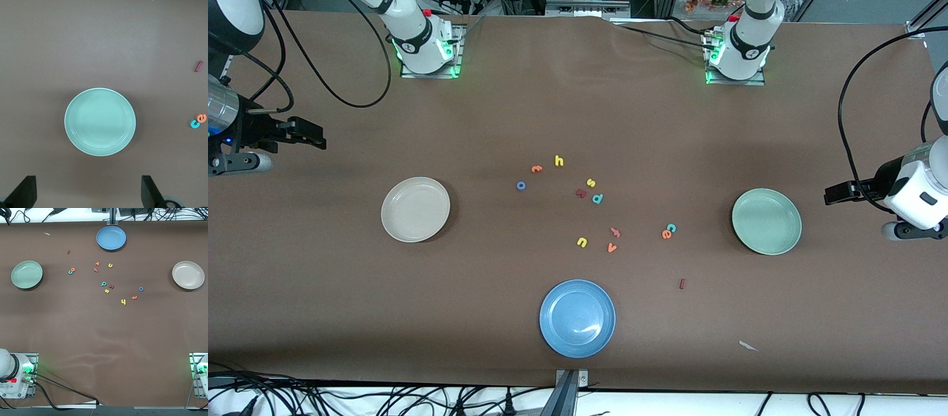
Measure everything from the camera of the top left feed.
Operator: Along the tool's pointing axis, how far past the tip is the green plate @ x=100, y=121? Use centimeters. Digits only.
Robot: 35.0
